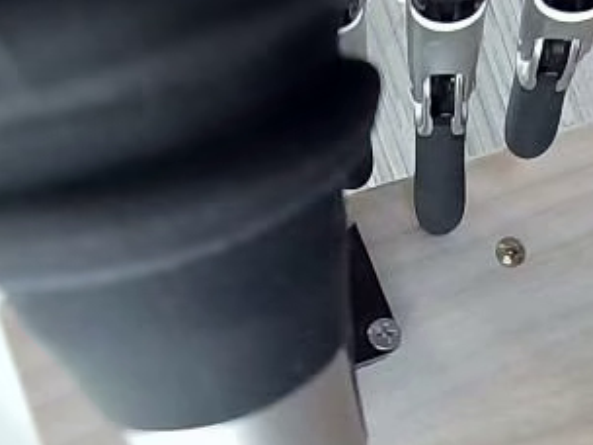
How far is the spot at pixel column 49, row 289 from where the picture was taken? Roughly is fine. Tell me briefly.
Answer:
It's 5 cm away.
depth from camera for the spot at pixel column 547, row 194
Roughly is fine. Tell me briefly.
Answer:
Estimated at 20 cm.
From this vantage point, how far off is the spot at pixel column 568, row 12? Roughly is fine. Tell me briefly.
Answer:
About 14 cm from the camera.
